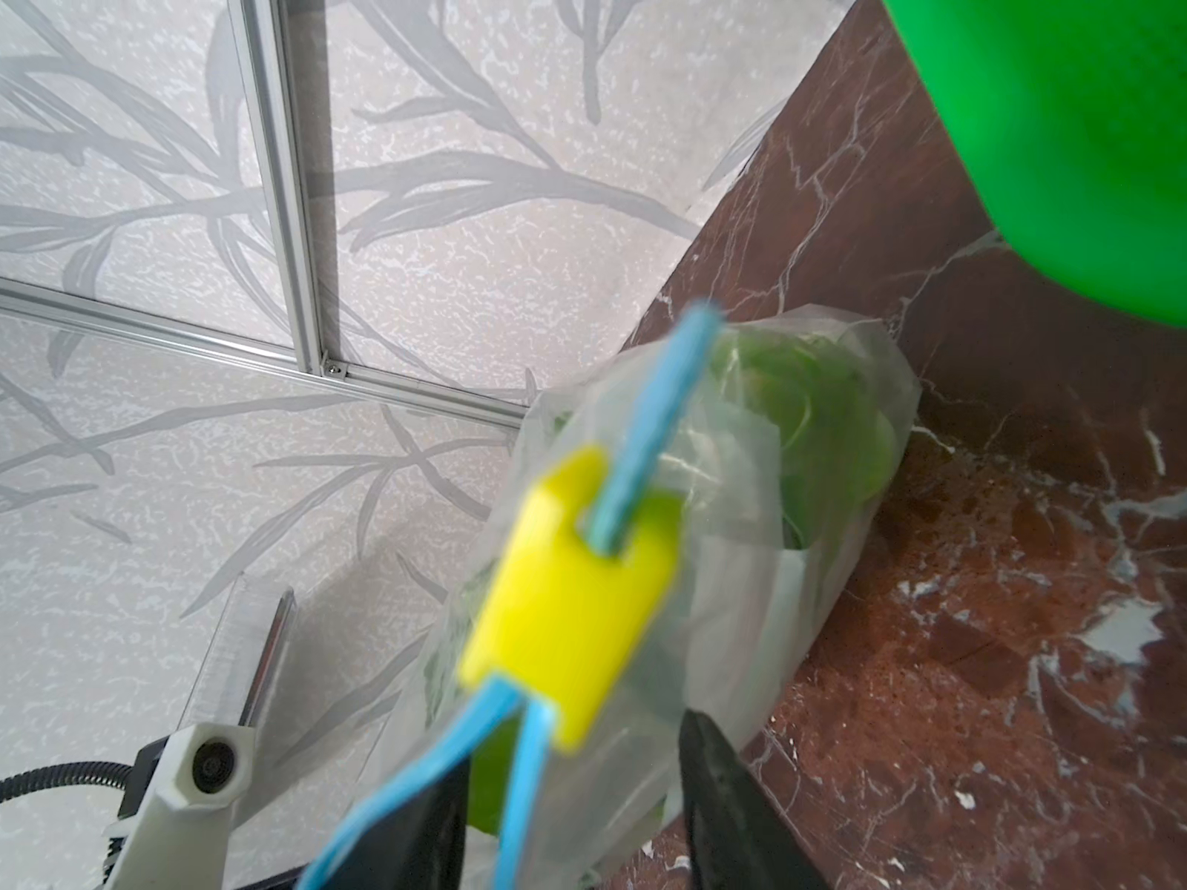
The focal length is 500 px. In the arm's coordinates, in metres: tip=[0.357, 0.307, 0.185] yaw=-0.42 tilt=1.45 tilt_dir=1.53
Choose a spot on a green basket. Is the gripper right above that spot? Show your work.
Green basket: pixel (1086, 177)
Spot straight below the gripper: (1181, 794)
Error right in the image ≈ 0.091 m, after correcting for the viewing angle (in raw pixels, the point is left of the landing spot)
Error up in the image ≈ 0.083 m
Image right, in the arm's axes = (cos(yaw), sin(yaw)) = (cos(-0.42), sin(-0.42)) = (0.913, -0.408)
Image up, in the arm's axes = (-sin(yaw), cos(yaw)) = (0.408, 0.913)
Move = error right · image right + error up · image up = 0.091 · (0.913, -0.408) + 0.083 · (0.408, 0.913) = (0.117, 0.039) m
Goal = tip + move = (0.357, 0.307) + (0.117, 0.039) = (0.474, 0.346) m
Distance to move = √(0.117² + 0.039²) = 0.123 m
Lined up (within 0.02 m)? 0.123 ≥ 0.02, so no
